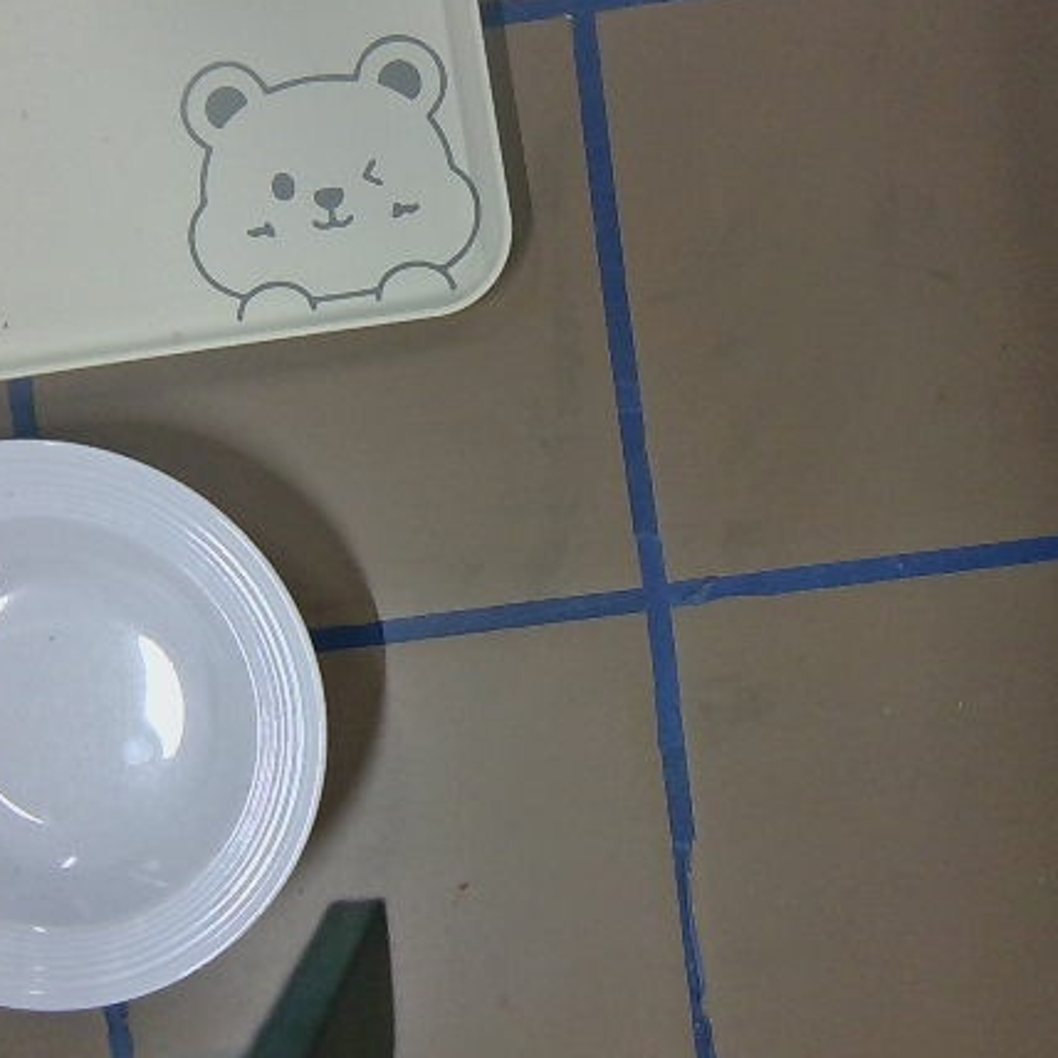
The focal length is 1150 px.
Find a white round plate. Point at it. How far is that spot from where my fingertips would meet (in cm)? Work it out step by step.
Where the fingertips would meet: pixel (732, 918), depth ≈ 16.0 cm
White round plate: pixel (90, 695), depth ≈ 47.0 cm
Ahead = object depth - fingertip depth = 47.0 - 16.0 = 31.0 cm
Right of the fingertips ≈ -24.0 cm
Down from the fingertips ≈ 2.1 cm
Distance = sqrt(ahead^2 + right^2 + down^2) = sqrt(31.0^2 + (-24.0)^2 + 2.1^2) = 39.3 cm
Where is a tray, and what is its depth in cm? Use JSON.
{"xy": [152, 132], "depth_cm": 45.5}
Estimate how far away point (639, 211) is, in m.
0.459
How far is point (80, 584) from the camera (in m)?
0.461
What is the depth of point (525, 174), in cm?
45.8
